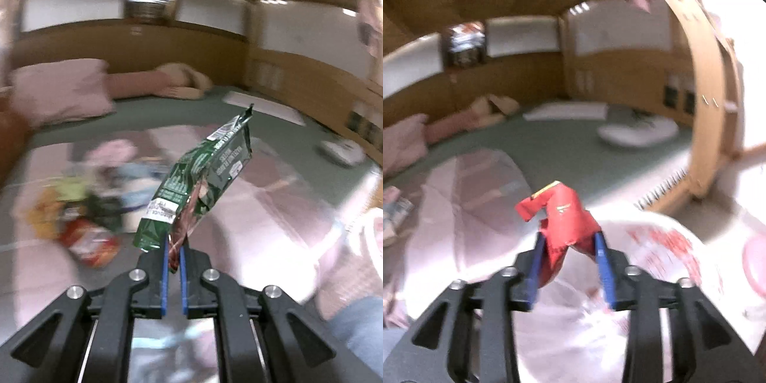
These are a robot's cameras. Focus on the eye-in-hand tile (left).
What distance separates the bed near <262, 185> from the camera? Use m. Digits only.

0.494

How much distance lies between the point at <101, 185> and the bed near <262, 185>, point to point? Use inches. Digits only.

15.0

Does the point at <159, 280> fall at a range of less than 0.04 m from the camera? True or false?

false

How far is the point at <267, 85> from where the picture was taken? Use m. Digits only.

1.459

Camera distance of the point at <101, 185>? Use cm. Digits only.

36.1

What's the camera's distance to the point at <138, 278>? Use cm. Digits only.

7.2

